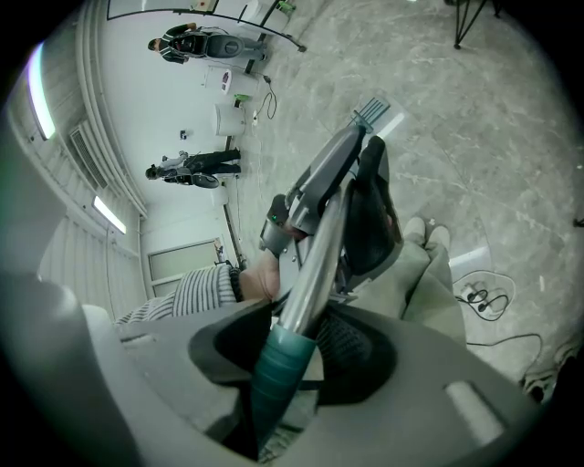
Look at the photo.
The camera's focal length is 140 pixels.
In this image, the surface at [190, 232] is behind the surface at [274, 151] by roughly 2.04 m.
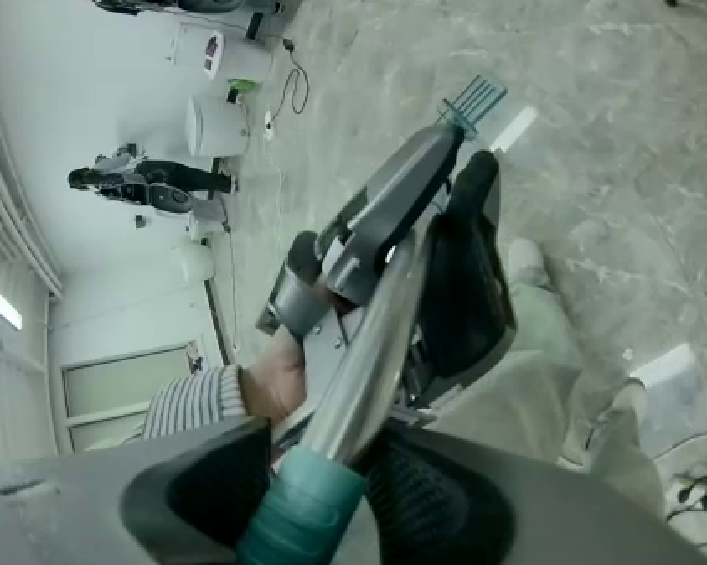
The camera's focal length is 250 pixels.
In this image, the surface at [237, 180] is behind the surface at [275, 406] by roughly 2.12 m.
